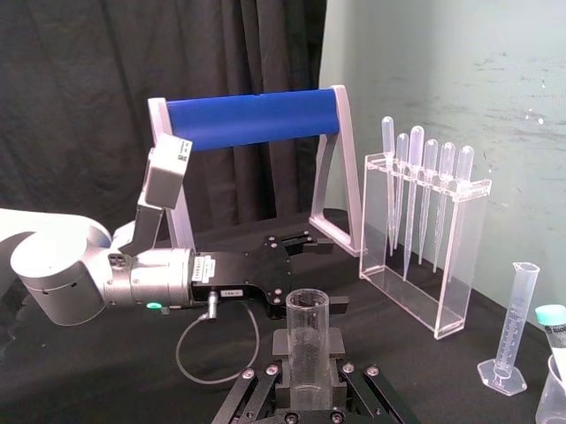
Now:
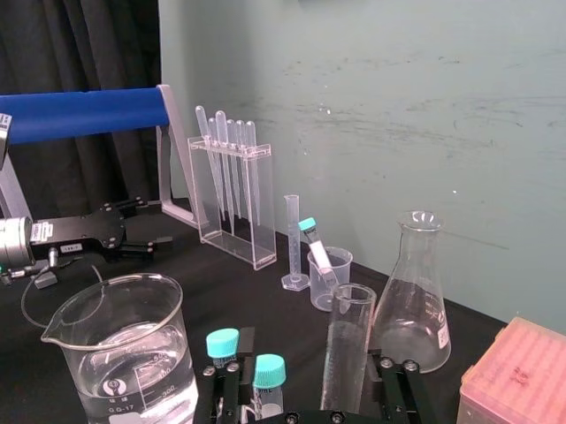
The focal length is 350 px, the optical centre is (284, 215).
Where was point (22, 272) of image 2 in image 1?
[179, 306]
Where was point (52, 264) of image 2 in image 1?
[211, 314]
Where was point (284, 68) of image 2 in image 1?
[478, 61]
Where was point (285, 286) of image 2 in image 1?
[485, 381]
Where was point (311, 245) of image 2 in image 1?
[555, 350]
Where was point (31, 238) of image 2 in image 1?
[193, 277]
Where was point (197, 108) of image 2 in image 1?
[385, 119]
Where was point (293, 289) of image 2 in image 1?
[499, 390]
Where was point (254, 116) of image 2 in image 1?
[423, 118]
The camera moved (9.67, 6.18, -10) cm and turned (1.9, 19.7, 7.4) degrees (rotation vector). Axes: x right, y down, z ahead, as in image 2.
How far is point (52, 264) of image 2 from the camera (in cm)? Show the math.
Match in image 1: (211, 314)
Lens distortion: small
With the camera's turn undone = (211, 314) rotated by (-1.9, -19.7, -7.4) degrees = (86, 360)
Parallax in y = 360 − 264 = 96 px
Pixels from centre = 360 − 215 = 145 px
Depth = (focal length × move down − pixels from centre × move ahead) / parallax = (350 × 6.18 − 145 × (-10)) / 96 = (2163 − (-1450)) / 96 = 3613 / 96 = 37.6 cm
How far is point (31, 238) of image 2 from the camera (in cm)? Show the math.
Match in image 1: (193, 277)
Lens distortion: small
With the camera's turn undone = (193, 277) rotated by (-1.9, -19.7, -7.4) degrees = (57, 322)
Parallax in y = 322 − 238 = 84 px
Pixels from centre = 322 − 215 = 107 px
Depth = (focal length × move down − pixels from centre × move ahead) / parallax = (350 × 6.18 − 107 × (-10)) / 84 = (2163 − (-1070)) / 84 = 3233 / 84 = 38.5 cm
